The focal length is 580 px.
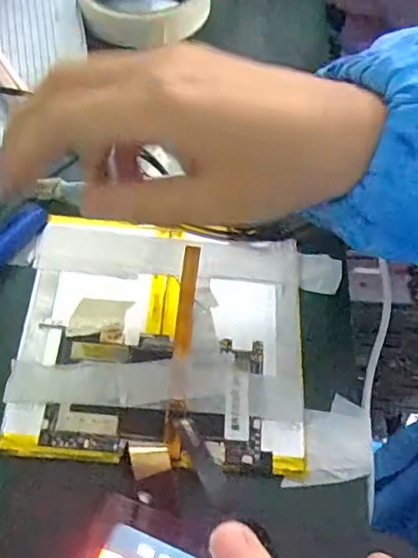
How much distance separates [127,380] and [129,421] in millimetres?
19

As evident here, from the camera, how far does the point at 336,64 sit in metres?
0.229

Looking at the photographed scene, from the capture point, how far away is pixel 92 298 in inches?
10.92

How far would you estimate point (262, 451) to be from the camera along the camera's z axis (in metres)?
0.240

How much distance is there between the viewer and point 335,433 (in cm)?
25.0

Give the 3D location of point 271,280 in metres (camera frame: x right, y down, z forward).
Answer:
(0.031, 0.001, 0.287)

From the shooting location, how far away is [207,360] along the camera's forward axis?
26.0 cm

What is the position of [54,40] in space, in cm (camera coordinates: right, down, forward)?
(-10.0, -15.4, 37.9)

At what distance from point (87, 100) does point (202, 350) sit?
120 mm

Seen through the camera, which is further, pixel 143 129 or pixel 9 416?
pixel 9 416

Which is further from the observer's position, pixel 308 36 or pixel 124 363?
pixel 308 36

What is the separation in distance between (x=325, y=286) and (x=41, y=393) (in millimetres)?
145

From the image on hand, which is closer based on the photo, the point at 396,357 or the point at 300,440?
the point at 300,440

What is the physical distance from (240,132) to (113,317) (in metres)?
0.114

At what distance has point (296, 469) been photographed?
238 mm

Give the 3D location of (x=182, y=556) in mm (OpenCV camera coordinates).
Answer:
(-9, 95, 194)

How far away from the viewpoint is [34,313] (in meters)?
0.271

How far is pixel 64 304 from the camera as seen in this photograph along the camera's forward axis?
10.81 inches

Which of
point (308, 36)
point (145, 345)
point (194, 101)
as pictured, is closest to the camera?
point (194, 101)

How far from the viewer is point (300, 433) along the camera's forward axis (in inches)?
9.66

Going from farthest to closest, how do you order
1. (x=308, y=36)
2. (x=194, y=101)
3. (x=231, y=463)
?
(x=308, y=36) > (x=231, y=463) > (x=194, y=101)

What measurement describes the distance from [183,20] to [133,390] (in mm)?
253

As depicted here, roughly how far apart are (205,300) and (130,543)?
120mm
